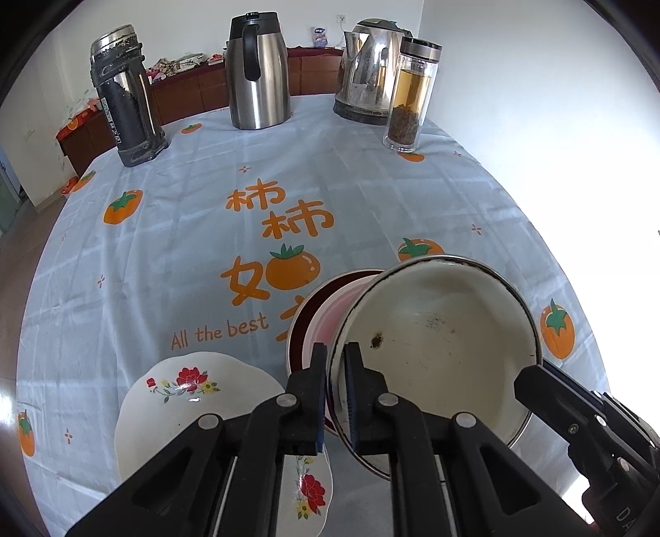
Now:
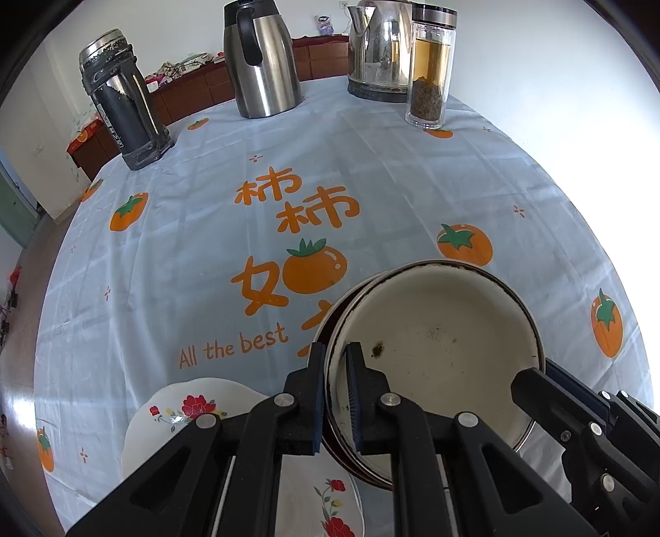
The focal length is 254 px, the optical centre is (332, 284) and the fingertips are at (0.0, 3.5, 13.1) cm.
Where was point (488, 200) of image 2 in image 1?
[447, 219]
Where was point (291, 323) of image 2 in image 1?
[272, 313]
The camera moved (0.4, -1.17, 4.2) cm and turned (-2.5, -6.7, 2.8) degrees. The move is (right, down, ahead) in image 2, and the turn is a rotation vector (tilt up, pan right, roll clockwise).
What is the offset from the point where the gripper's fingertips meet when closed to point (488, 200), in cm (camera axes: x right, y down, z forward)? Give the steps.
Same point in image 1: (447, 219)
Lens distortion: too large to triangulate
Estimated depth ≈ 25.1 cm
Right of the camera ≈ 18.6 cm
Down from the camera ≈ -10.1 cm
From the fingertips = (right, down, depth) - fingertips = (18.6, -10.1, 25.1) - (0.0, 3.5, 13.1) = (18.6, -13.6, 12.0) cm
Is that point where the fingertips would close? no
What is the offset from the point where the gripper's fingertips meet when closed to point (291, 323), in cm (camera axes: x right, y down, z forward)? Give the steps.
Same point in image 1: (272, 313)
Lens distortion: small
Without the rotation = (272, 313) rotated by (2.5, 6.7, -2.8) degrees = (304, 303)
Shift in y = 303 - 323 = -20 px
Pixels from centre = 303 - 284 = 19 px
Depth = (focal length × move down - pixels from centre × move ahead) / shift = (254 × (-1.17) - 19 × 4.2) / (-20) = (-297.18 - 79.8) / (-20) = -376.98 / (-20) = 18.8 cm
Right of the camera = (x - centre x) × depth / focal length = (291 - 332) × 18.8 / 254 = -3.0 cm
Down from the camera = (y - centre y) × depth / focal length = (323 - 284) × 18.8 / 254 = 2.9 cm
From the fingertips = (right, down, depth) - fingertips = (-3.0, 2.9, 18.8) - (0.0, 3.5, 13.1) = (-3.0, -0.6, 5.7) cm
Is that point where the fingertips would close? no
